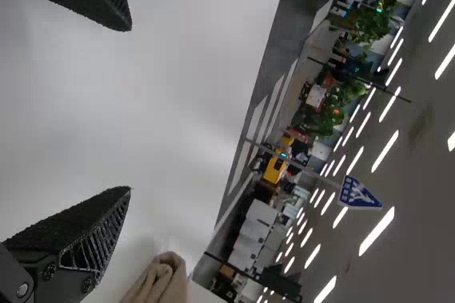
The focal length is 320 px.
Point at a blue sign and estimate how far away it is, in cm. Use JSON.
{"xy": [357, 193], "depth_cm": 354.7}
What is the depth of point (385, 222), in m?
5.210
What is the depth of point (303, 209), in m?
10.715
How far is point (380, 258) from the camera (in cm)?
479.8
